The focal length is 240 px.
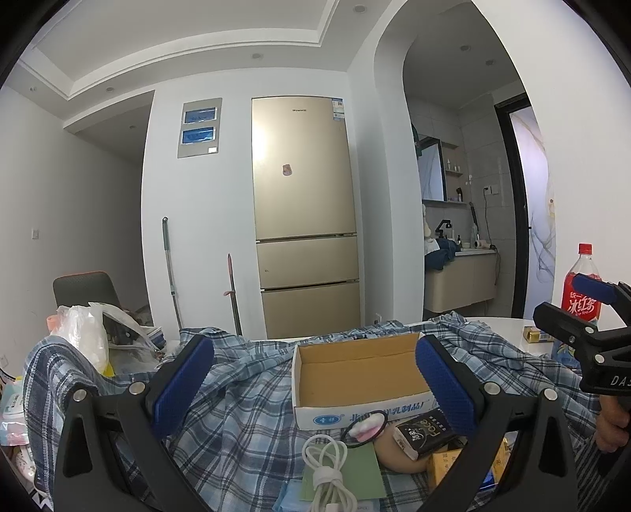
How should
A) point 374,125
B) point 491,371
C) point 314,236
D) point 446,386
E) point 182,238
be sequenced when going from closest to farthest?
point 446,386 < point 491,371 < point 314,236 < point 374,125 < point 182,238

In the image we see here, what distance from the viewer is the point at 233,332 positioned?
1693 millimetres

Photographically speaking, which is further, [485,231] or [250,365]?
[485,231]

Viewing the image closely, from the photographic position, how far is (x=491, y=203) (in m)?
1.753

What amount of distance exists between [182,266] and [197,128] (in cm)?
106.7

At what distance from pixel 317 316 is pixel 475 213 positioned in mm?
1875

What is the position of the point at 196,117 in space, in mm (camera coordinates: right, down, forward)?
(-935, -1157, 1468)

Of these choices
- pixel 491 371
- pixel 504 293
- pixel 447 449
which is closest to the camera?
pixel 447 449

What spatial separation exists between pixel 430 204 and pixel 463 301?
88.1 cm

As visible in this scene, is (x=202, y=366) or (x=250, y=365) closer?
(x=202, y=366)

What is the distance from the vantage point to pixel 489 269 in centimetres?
156.8

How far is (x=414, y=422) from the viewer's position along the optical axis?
0.650 ft

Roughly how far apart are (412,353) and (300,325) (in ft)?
2.939

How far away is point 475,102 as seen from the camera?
1.588 meters

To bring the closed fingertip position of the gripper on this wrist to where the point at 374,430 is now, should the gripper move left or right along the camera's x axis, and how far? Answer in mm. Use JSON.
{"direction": "right", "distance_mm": 63}

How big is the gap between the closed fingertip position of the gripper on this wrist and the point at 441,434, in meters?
0.182

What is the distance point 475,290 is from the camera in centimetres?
157.0

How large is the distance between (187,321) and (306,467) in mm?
1759

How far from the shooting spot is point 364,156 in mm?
1639

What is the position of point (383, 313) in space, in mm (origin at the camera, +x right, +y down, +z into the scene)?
(464, 326, 1595)

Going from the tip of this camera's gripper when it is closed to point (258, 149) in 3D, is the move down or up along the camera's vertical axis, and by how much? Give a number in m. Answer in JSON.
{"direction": "up", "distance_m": 0.635}

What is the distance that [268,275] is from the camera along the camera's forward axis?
1.213 meters

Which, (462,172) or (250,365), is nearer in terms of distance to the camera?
(250,365)

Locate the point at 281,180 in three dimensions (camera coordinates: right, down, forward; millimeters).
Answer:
(-174, -430, 1172)

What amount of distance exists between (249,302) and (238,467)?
62.11 inches

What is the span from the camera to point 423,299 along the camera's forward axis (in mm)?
1615

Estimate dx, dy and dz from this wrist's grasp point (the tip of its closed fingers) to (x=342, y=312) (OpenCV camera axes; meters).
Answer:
(0.146, 0.223, 1.171)
